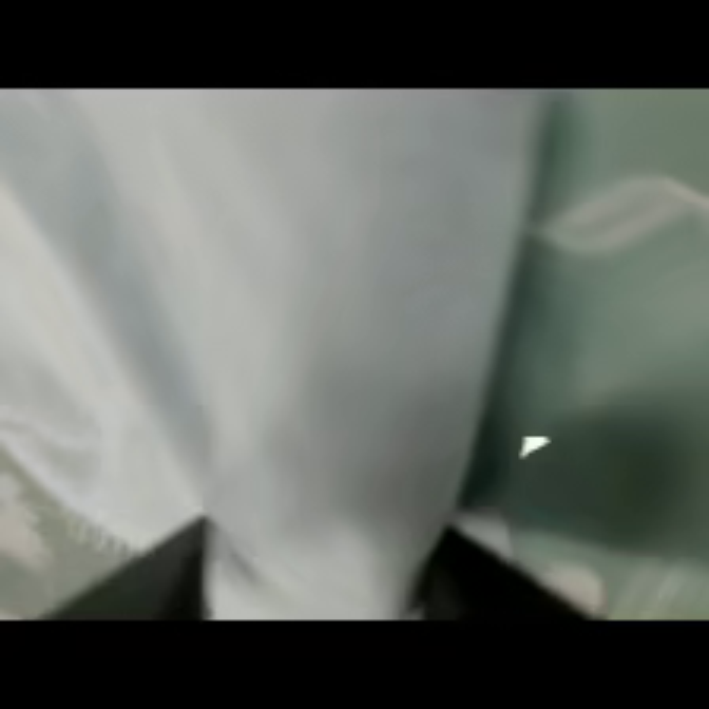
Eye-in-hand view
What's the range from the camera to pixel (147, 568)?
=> 15.5cm
